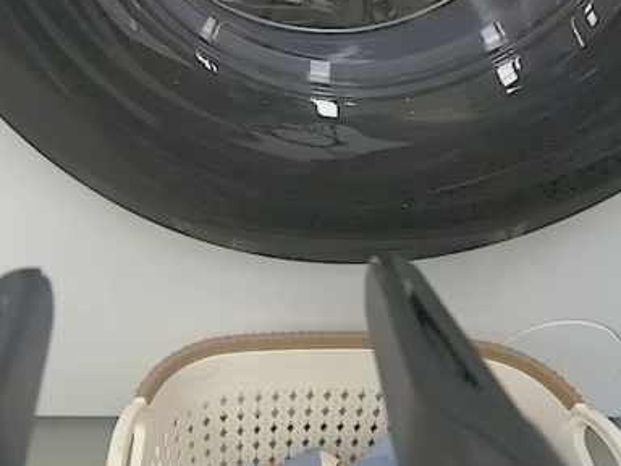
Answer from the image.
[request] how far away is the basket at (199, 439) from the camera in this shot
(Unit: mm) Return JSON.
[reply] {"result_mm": 558}
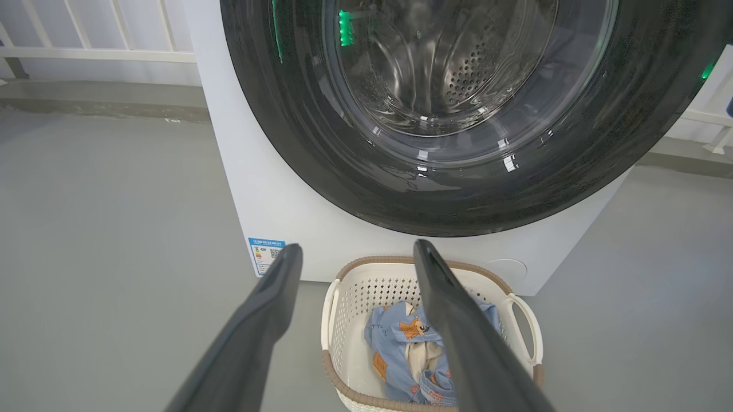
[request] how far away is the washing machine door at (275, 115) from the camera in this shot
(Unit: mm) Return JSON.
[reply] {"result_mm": 325}
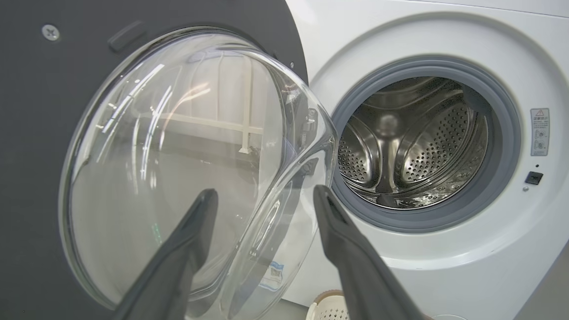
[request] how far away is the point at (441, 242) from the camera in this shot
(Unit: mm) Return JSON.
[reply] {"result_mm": 490}
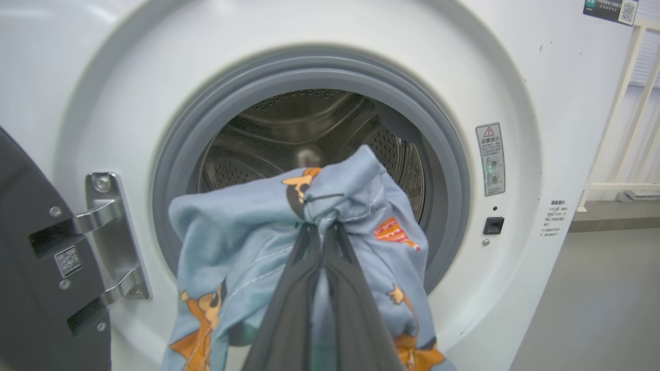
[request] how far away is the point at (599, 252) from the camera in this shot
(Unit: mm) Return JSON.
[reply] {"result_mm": 1054}
